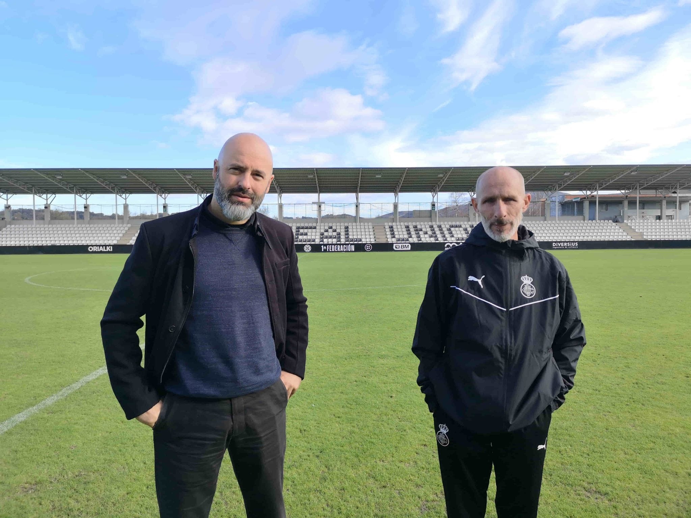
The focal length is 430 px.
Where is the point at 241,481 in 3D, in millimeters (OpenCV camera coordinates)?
(-469, 1000, 1928)

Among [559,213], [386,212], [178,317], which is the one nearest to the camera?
[178,317]

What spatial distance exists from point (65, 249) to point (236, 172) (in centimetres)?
3914

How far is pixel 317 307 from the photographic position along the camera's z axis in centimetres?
904

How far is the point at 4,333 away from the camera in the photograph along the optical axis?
22.9 ft

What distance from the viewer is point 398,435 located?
136 inches

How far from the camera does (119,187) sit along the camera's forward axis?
4088 centimetres

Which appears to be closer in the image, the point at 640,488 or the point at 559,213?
the point at 640,488

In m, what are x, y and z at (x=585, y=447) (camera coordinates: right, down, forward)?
(1.80, 1.41, 3.22)

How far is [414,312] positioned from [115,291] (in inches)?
279

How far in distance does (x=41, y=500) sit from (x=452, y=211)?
4642 centimetres

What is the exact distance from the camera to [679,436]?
3.37 meters

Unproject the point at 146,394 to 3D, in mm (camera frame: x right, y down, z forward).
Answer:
(-828, 565, 1788)

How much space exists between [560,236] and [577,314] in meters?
41.3

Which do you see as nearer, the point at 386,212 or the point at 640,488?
the point at 640,488

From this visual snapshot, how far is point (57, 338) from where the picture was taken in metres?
6.60

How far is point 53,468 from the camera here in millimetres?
3014

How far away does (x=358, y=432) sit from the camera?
11.5ft

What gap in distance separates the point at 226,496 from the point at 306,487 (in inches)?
20.1

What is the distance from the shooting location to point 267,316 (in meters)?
1.96

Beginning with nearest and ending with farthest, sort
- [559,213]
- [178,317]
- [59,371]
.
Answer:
[178,317], [59,371], [559,213]

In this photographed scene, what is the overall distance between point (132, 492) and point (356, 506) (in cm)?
145

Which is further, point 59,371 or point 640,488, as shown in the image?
point 59,371
